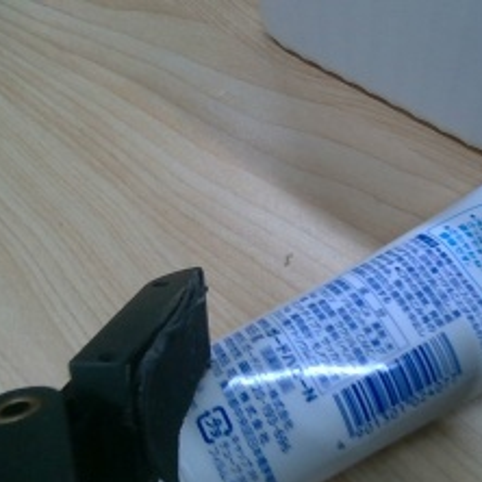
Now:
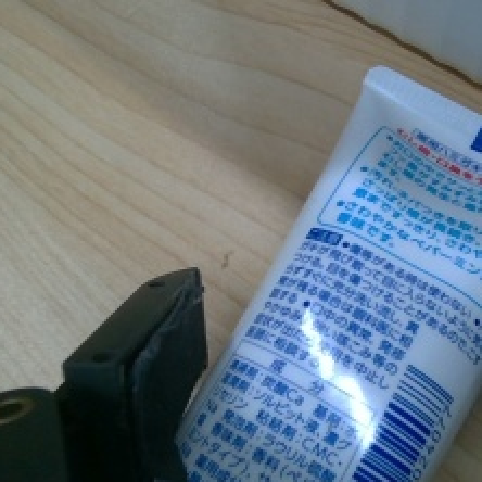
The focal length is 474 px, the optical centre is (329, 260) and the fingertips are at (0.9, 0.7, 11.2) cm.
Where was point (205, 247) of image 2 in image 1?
[271, 251]
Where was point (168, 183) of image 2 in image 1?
[245, 207]
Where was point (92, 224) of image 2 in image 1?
[189, 234]
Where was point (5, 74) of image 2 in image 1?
[130, 133]
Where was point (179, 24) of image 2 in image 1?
[254, 103]
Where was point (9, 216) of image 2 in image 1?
[129, 226]
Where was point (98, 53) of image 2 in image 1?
[197, 120]
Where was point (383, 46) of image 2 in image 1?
[401, 121]
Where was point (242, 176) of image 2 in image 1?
[299, 204]
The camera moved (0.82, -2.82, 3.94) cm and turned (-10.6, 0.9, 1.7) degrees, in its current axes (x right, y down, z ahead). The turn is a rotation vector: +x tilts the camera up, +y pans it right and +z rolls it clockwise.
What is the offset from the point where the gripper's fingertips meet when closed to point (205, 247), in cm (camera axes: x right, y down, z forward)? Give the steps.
Same point in image 1: (271, 251)
Lens distortion: small
With the camera's turn undone = (271, 251) rotated by (10.6, -0.9, -1.7) degrees = (261, 164)
Parallax in y = 164 - 247 = -83 px
Pixels from centre = 164 - 260 = -96 px
Depth = (focal length × move down - pixels from centre × move ahead) / parallax = (474 × (-2.82) - (-96) × 3.94) / (-83) = (-1336.68 - (-378.24)) / (-83) = -958.44 / (-83) = 11.5 cm
Right of the camera = (x - centre x) × depth / focal length = (205 - 329) × 11.5 / 474 = -3.0 cm
Down from the camera = (y - centre y) × depth / focal length = (247 - 260) × 11.5 / 474 = -0.3 cm
From the fingertips = (right, down, depth) - fingertips = (-3.0, -0.3, 11.5) - (0.9, 0.7, 11.2) = (-3.9, -1.0, 0.3) cm
Between the fingers? maybe
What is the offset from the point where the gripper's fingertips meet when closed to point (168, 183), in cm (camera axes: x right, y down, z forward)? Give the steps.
Same point in image 1: (245, 207)
Lens distortion: small
With the camera's turn undone = (245, 207) rotated by (10.6, -0.9, -1.7) degrees = (231, 118)
Parallax in y = 118 - 183 = -65 px
Pixels from centre = 118 - 260 = -142 px
Depth = (focal length × move down - pixels from centre × move ahead) / parallax = (474 × (-2.82) - (-142) × 3.94) / (-65) = (-1336.68 - (-559.48)) / (-65) = -777.2 / (-65) = 12.0 cm
Right of the camera = (x - centre x) × depth / focal length = (168 - 329) × 12.0 / 474 = -4.1 cm
Down from the camera = (y - centre y) × depth / focal length = (183 - 260) × 12.0 / 474 = -1.9 cm
From the fingertips = (right, down, depth) - fingertips = (-4.1, -1.9, 12.0) - (0.9, 0.7, 11.2) = (-5.0, -2.6, 0.8) cm
Between the fingers? no
